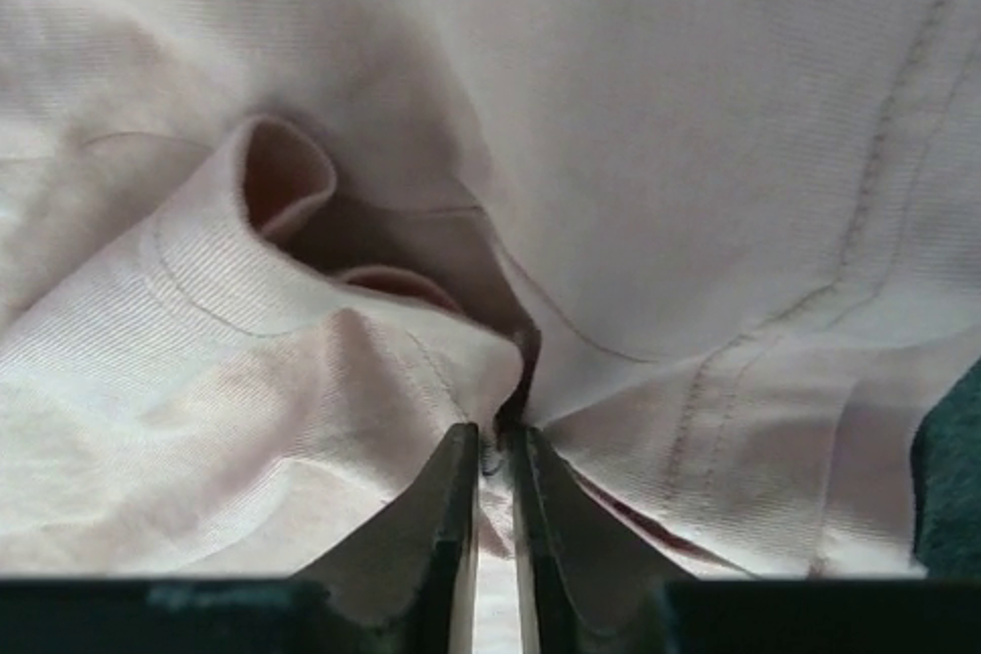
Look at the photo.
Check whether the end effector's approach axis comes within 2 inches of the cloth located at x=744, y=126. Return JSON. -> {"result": false}
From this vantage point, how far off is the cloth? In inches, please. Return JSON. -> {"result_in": 4}
